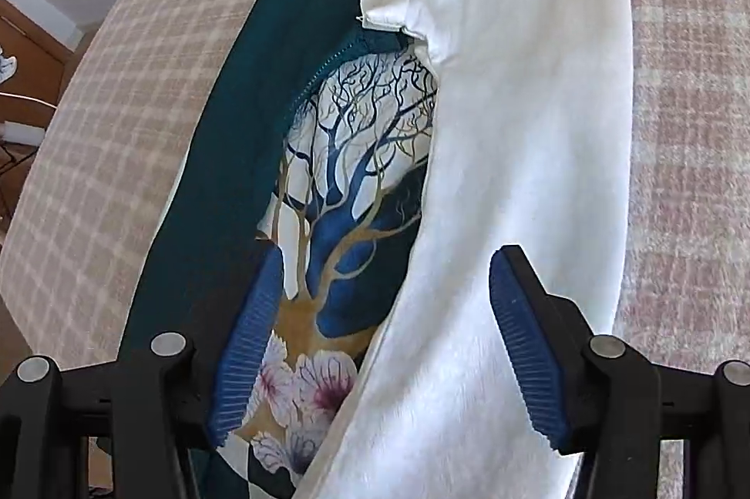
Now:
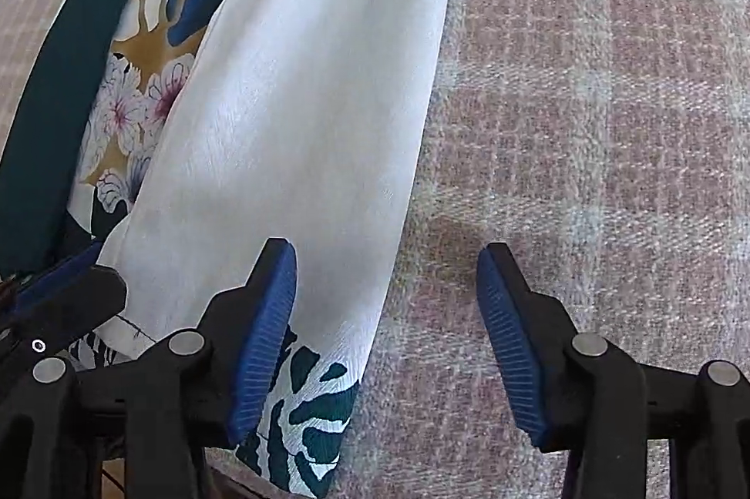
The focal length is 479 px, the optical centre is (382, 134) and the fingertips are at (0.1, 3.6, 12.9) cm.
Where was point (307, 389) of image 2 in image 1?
out of view
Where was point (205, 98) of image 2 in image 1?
[381, 427]
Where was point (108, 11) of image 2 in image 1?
[231, 241]
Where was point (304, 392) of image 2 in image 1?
out of view
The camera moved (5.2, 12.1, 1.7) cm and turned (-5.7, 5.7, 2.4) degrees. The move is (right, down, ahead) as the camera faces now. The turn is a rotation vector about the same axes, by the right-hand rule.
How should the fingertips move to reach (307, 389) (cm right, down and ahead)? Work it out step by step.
Match in image 1: out of view, so can't triangulate
Depth ≈ 12.1 cm
Right of the camera ≈ -2.1 cm
Down from the camera ≈ 7.3 cm
From the fingertips = (right, down, depth) - fingertips = (-2.1, 7.3, 12.1) - (0.1, 3.6, 12.9) = (-2.2, 3.7, -0.8) cm
Would the fingertips close on that exact spot? no
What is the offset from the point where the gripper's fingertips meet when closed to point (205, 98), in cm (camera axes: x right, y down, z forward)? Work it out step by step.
Match in image 1: (381, 427)
Lens distortion: too large to triangulate
Depth ≈ 17.0 cm
Right of the camera ≈ -6.6 cm
Down from the camera ≈ -1.4 cm
From the fingertips = (right, down, depth) - fingertips = (-6.6, -1.4, 17.0) - (0.1, 3.6, 12.9) = (-6.7, -5.0, 4.1) cm
Would the fingertips close on that exact spot? no
